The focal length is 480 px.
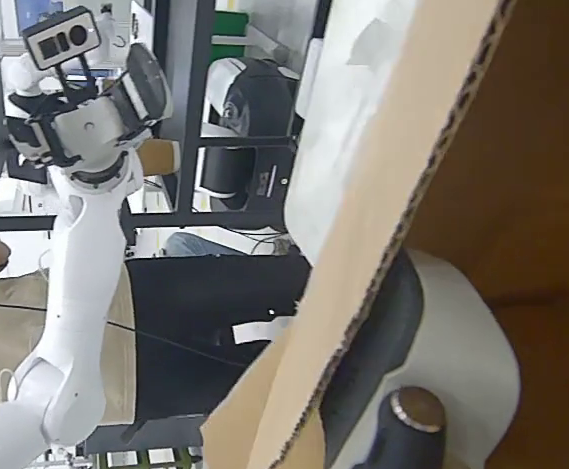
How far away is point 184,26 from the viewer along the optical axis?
693mm

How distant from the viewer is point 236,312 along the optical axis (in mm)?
1023

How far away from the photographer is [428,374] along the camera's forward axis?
3.37 inches

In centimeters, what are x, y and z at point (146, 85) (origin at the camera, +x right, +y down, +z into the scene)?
(-10.5, -11.2, 35.9)

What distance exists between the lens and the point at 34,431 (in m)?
0.529

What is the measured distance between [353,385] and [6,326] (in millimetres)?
896

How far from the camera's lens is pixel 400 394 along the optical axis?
0.266 ft

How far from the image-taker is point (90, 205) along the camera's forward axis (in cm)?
49.6

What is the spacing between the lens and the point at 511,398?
0.087 m

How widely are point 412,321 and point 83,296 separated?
0.511 meters

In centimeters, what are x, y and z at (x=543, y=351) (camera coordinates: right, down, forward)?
(12.3, 5.8, 27.0)

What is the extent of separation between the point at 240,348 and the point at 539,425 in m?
0.841

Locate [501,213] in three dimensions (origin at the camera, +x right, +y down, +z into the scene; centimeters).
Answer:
(8.8, -0.8, 22.8)

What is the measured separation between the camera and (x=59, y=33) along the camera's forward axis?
0.396 m

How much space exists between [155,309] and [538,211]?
2.618 ft

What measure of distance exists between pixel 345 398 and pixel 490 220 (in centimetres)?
15.7

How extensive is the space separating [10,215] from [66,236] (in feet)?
0.768

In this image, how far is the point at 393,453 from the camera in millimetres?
75
